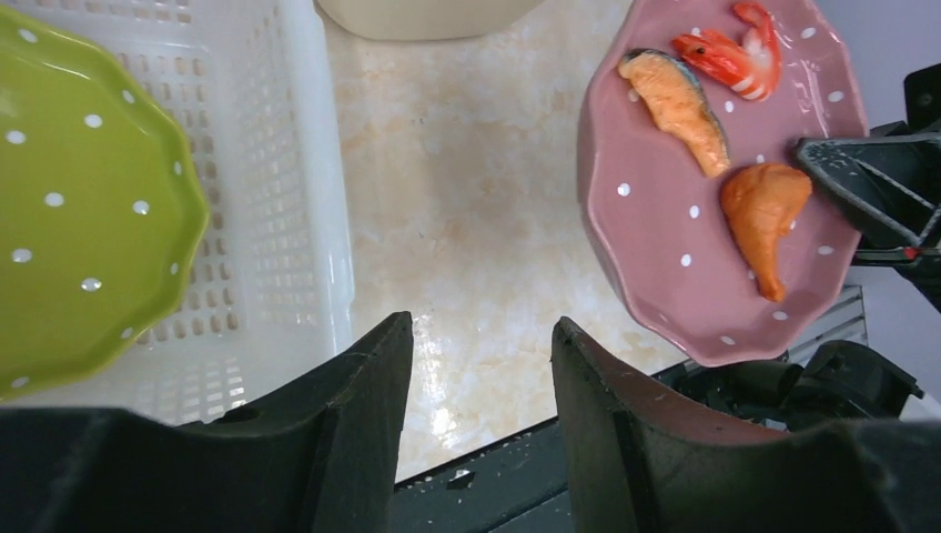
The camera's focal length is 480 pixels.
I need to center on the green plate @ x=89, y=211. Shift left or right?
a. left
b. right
a
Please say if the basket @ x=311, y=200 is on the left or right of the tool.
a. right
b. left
b
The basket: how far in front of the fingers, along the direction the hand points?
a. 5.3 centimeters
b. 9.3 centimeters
b
